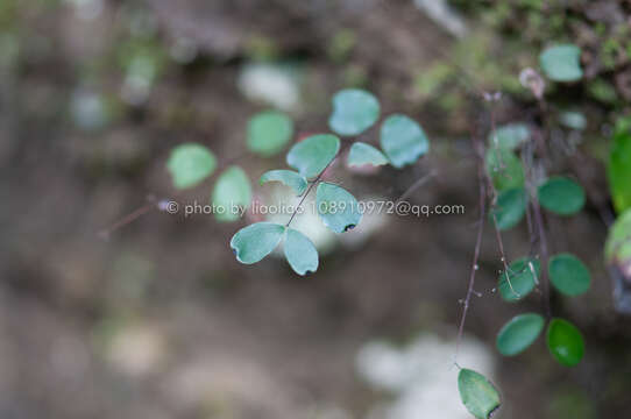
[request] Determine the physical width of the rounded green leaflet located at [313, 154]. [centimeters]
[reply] Approx. 0.9 cm.
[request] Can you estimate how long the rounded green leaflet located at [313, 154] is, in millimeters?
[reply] Approx. 14 mm.
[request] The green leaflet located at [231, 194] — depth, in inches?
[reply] Approx. 7.2 in.
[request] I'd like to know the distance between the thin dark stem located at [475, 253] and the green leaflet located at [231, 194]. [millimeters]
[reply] Approx. 70 mm.
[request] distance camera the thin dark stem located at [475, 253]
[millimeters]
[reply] Approx. 170 mm.
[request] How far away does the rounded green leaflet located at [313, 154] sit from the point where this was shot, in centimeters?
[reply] Approx. 15.6 cm.
